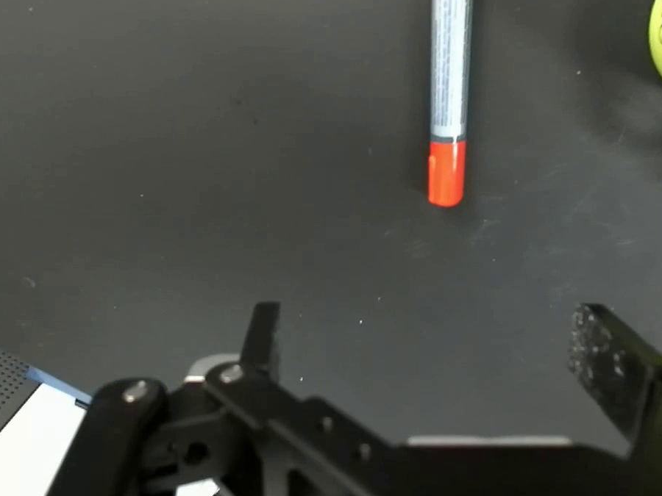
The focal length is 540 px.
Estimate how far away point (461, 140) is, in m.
0.273
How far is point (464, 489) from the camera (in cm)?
7.8
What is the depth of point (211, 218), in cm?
33.6
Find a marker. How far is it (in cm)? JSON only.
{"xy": [445, 27], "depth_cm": 24.7}
